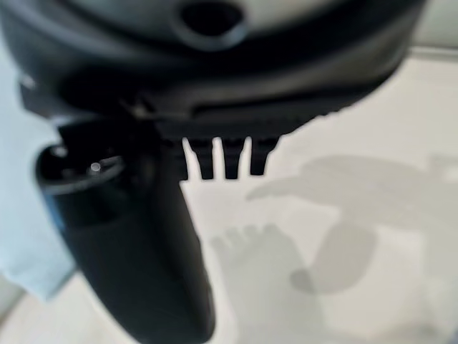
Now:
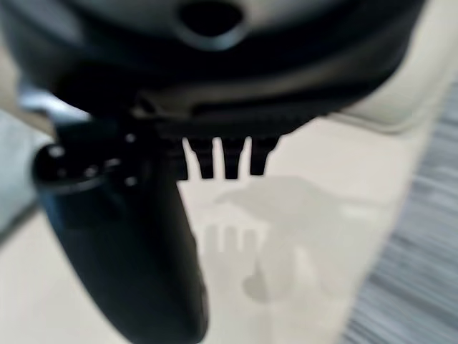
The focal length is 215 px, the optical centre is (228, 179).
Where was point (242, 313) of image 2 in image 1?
[332, 295]
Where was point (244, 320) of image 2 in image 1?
[334, 303]
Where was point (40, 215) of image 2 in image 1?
hidden
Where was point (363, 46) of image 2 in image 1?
on the gripper
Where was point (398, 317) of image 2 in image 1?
out of view
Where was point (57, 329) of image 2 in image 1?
hidden
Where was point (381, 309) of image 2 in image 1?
out of view
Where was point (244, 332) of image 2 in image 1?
[334, 313]
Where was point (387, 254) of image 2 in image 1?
out of view
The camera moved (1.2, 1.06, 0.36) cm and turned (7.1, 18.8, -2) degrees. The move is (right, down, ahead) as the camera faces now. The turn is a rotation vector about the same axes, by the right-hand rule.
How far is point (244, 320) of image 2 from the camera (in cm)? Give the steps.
Same point in image 1: (334, 303)
Lens distortion: small
Corrected for the turn = (334, 303) rotated by (-7.1, -18.8, 2) degrees = (256, 329)
Parallax in x = 256 - 244 = 12 px
Pixels from centre = 256 - 228 = 28 px
Depth = (focal length * move right - pixels from centre * move ahead) / parallax = (215 * 1.2 - 28 * 0.36) / 12 = (258 - 10.08) / 12 = 247.92 / 12 = 20.7 cm
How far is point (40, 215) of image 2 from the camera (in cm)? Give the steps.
Same point in image 1: hidden, so can't triangulate
Estimated depth: about 33.0 cm
